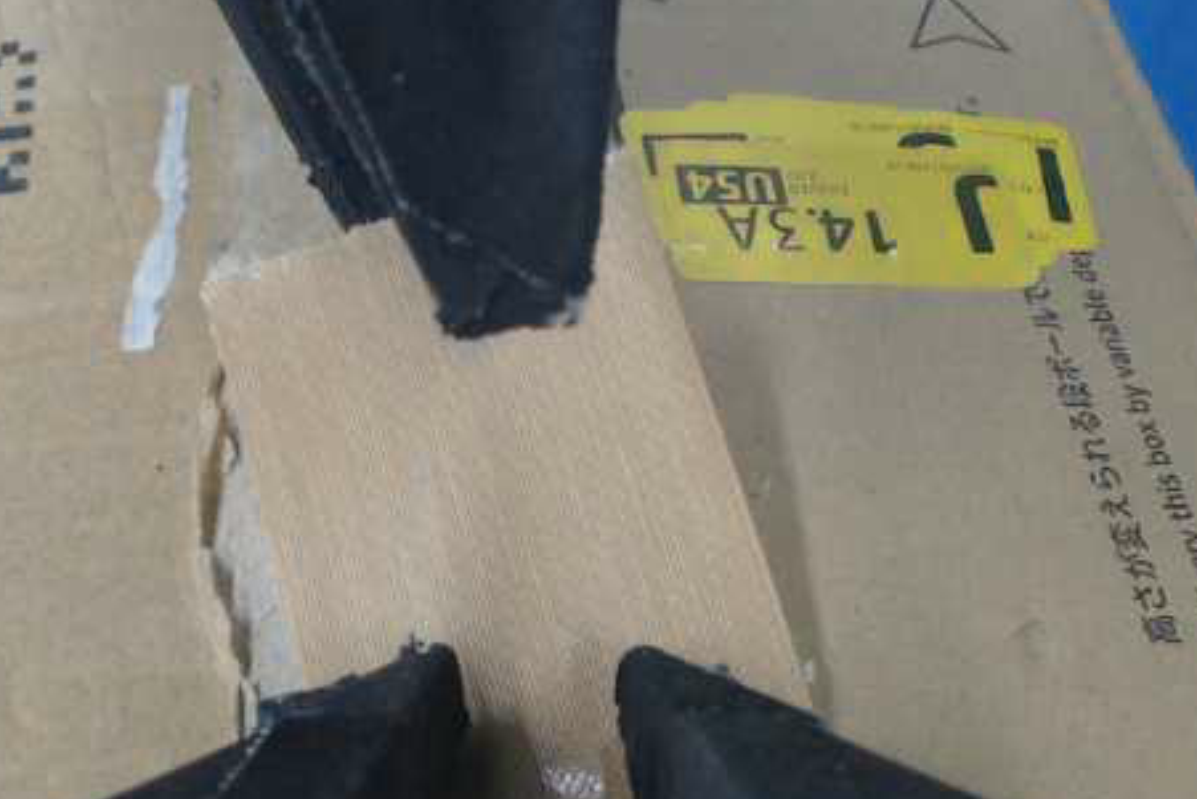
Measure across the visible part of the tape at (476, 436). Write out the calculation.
Physical size ~ 4.9 cm
Opposite edges: (285, 620), (733, 470)
Size in pixels = sqrt((733 - 285)**2 + (620 - 470)**2) = 472 px
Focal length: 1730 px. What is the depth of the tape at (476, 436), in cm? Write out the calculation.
Depth = focal length * physical size / size in pixels = 1730 * 4.9 / 472 = 18.0 cm
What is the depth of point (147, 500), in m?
0.194
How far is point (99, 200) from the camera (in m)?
0.219
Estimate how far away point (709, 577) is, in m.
0.175
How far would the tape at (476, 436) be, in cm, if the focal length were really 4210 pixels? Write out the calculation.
Depth = focal length * physical size / size in pixels = 4210 * 4.9 / 472 = 43.7 cm
